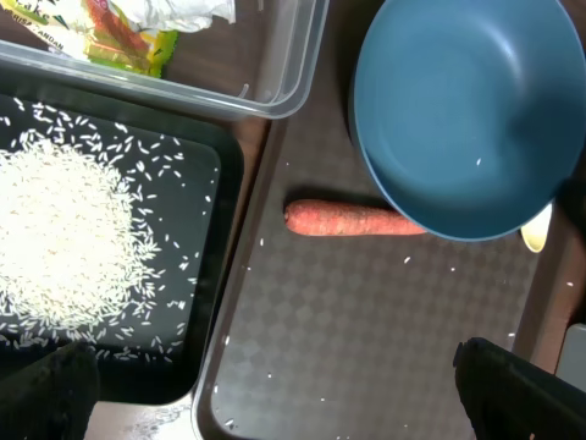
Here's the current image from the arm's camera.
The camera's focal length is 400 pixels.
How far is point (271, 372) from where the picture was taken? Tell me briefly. The depth of point (271, 372) is 0.318 m.
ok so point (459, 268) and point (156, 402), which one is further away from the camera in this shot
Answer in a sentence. In this photo, of point (459, 268) and point (156, 402), the more distant one is point (459, 268).
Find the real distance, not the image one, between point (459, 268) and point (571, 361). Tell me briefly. The distance of point (459, 268) from point (571, 361) is about 0.160 m.
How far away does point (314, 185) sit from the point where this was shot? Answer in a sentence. Seen from the camera, point (314, 185) lies at a depth of 0.313 m.
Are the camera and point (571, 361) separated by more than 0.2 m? yes
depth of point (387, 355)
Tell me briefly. The scene depth at point (387, 355) is 0.348 m.
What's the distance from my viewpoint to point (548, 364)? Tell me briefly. Point (548, 364) is at a depth of 0.403 m.
